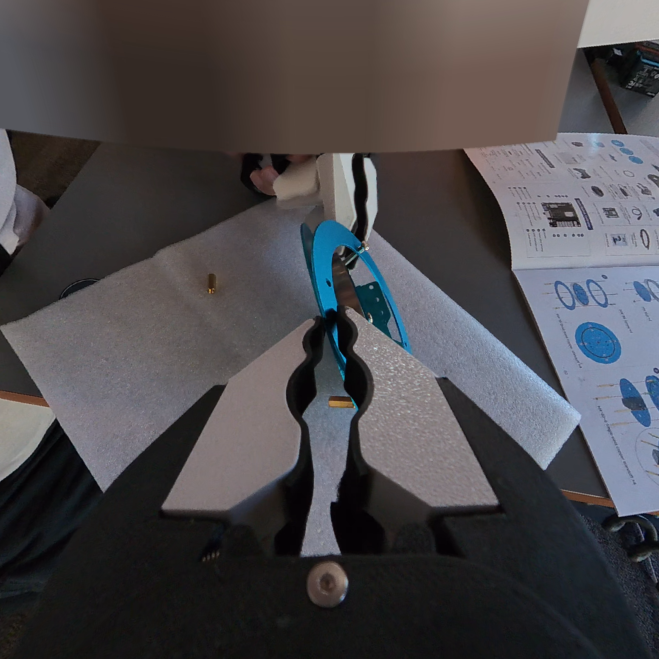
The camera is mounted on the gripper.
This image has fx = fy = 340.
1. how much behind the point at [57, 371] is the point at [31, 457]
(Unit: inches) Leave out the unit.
2.8
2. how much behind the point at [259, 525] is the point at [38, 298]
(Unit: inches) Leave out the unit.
7.3
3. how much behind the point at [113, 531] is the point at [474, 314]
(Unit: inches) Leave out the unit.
9.2
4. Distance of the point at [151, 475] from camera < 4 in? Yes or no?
yes
